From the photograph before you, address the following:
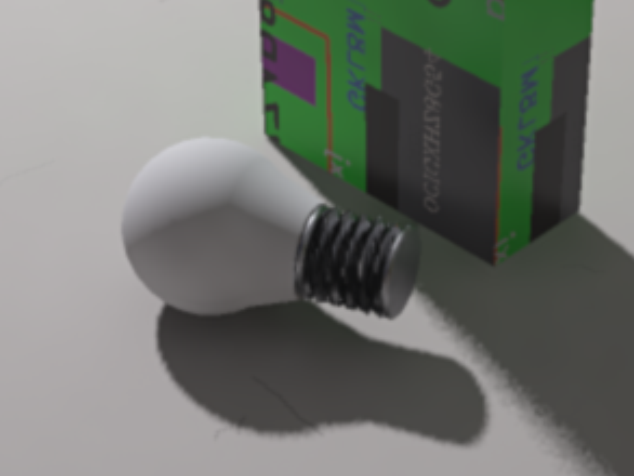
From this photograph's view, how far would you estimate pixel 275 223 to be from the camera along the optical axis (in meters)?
0.576

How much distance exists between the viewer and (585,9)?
595 millimetres

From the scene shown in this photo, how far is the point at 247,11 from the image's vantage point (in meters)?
0.729

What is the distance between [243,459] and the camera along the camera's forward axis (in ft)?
1.835

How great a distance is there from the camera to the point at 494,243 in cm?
61.3

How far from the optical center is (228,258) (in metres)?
0.576
